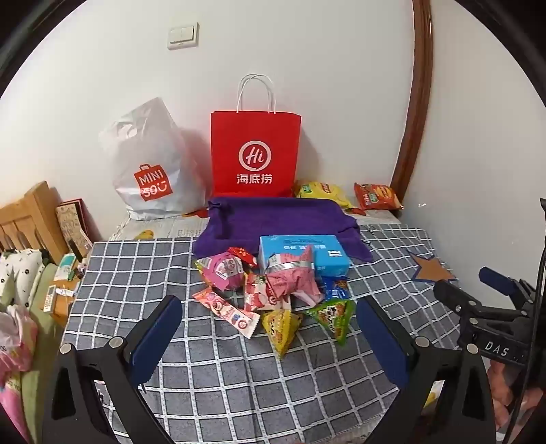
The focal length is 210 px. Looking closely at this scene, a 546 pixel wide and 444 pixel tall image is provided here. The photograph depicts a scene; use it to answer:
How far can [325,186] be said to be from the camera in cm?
66.6

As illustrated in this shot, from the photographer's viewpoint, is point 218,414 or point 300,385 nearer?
point 218,414

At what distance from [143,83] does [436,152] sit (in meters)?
0.963

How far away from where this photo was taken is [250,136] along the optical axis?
48.7 centimetres

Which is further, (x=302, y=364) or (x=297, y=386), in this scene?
(x=302, y=364)

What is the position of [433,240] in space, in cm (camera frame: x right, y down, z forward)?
(58.6, 1.2, 57.9)

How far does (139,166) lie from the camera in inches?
16.88

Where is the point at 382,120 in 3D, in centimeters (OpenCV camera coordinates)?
(40.3, -41.2, 58.3)

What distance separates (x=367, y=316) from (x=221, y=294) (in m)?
0.297

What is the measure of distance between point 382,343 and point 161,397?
27.8 centimetres

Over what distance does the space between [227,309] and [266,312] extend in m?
0.059

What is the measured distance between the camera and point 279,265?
0.983 feet

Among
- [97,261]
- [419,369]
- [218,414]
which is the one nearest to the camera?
[419,369]

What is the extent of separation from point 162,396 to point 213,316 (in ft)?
0.502

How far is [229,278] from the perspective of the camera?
0.297 m

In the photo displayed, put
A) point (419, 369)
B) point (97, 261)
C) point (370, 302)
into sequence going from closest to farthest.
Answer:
point (419, 369), point (370, 302), point (97, 261)

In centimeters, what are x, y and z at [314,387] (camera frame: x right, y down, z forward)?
(6.1, 20.1, 22.4)

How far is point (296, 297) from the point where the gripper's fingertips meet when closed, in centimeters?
19.5

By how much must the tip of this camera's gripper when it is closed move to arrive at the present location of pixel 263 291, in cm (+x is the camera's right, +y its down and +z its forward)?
(-0.7, 4.6, 17.4)

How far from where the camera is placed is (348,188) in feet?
2.430

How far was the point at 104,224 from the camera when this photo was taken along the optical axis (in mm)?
665

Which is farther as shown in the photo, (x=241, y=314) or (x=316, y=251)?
(x=316, y=251)

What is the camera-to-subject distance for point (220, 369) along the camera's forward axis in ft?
0.773

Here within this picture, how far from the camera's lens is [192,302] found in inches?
12.87

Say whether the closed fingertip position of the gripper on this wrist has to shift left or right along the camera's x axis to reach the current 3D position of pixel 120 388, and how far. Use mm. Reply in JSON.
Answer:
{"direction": "left", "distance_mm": 46}

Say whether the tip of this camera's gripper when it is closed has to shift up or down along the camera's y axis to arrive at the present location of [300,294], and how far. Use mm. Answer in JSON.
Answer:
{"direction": "down", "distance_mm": 52}

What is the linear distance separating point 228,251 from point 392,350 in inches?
12.73
